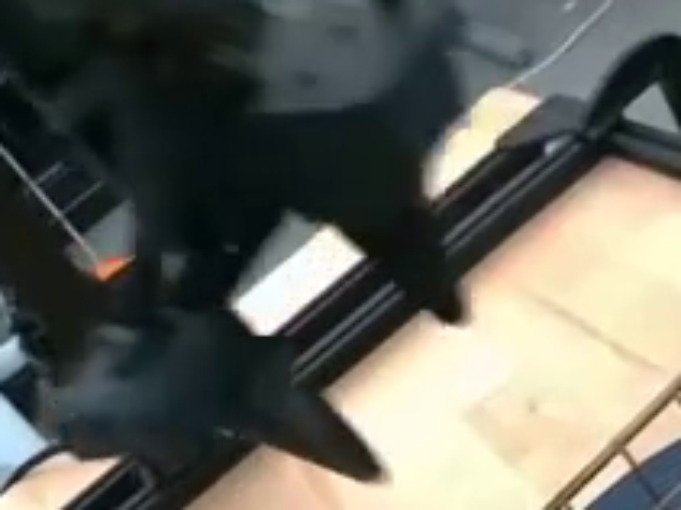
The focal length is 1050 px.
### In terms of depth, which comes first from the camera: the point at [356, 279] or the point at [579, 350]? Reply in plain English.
In this photo, of the point at [356, 279] and the point at [579, 350], the one closer to the camera is the point at [579, 350].

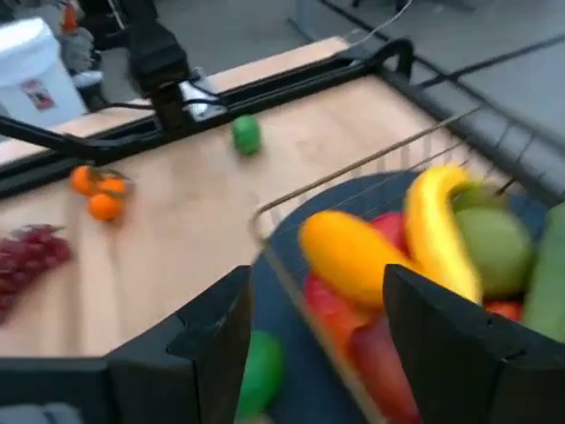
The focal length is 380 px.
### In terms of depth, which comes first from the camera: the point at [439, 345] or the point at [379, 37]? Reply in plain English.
In this photo, of the point at [439, 345] and the point at [379, 37], the one closer to the camera is the point at [439, 345].

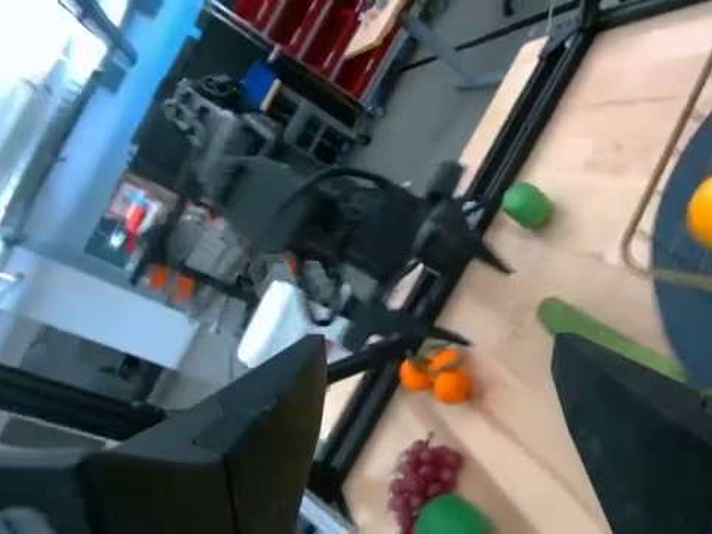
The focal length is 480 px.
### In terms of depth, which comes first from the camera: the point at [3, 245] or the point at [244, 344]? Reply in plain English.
In this photo, of the point at [3, 245] and the point at [244, 344], the one closer to the camera is the point at [244, 344].

